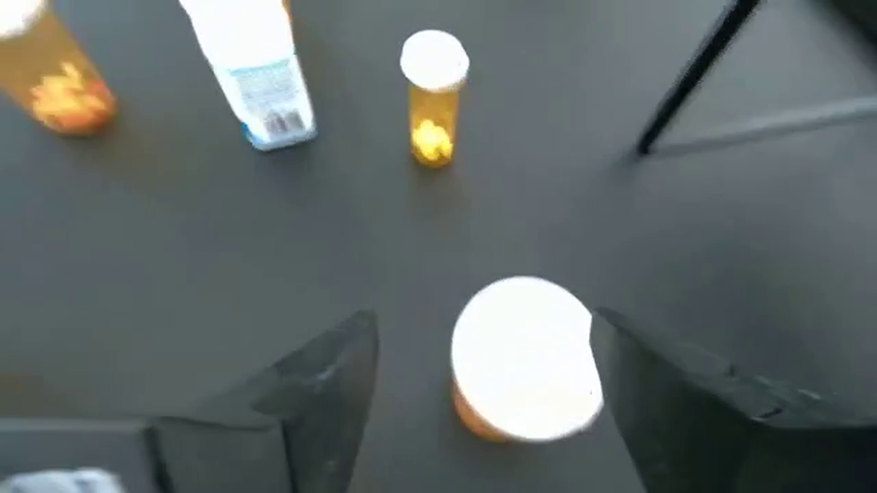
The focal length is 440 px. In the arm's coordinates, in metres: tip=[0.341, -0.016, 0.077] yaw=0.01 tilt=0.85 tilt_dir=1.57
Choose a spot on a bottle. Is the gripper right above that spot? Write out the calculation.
Bottle: pixel (241, 28)
Going straight down, the gripper lands at: (476, 347)
Gap right in the image ≈ -0.095 m
Gap up in the image ≈ 0.134 m
Image right, in the arm's axes = (cos(yaw), sin(yaw)) = (cos(0.01), sin(0.01)) = (1.000, 0.010)
Image up, in the arm's axes = (-sin(yaw), cos(yaw)) = (-0.010, 1.000)
Move = gap right × image right + gap up × image up = -0.095 × (1.000, 0.010) + 0.134 × (-0.010, 1.000) = (-0.096, 0.133) m
New position = tip + move = (0.341, -0.016) + (-0.096, 0.133) = (0.245, 0.117) m
Distance to move = √((-0.096)² + 0.133²) = 0.164 m
Lined up (within 0.02 m)? 0.164 ≥ 0.02, so no
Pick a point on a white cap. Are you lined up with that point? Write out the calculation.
White cap: pixel (522, 358)
Going straight down, the gripper lands at: (476, 347)
Gap right in the image ≈ 0.013 m
Gap up in the image ≈ -0.003 m
Image right, in the arm's axes = (cos(yaw), sin(yaw)) = (cos(0.01), sin(0.01)) = (1.000, 0.010)
Image up, in the arm's axes = (-sin(yaw), cos(yaw)) = (-0.010, 1.000)
Move = gap right × image right + gap up × image up = 0.013 × (1.000, 0.010) + (-0.003) × (-0.010, 1.000) = (0.013, -0.003) m
New position = tip + move = (0.341, -0.016) + (0.013, -0.003) = (0.354, -0.019) m
Distance to move = √(0.013² + (-0.003)²) = 0.013 m
Lined up (within 0.02 m)? 0.013 < 0.02, so yes
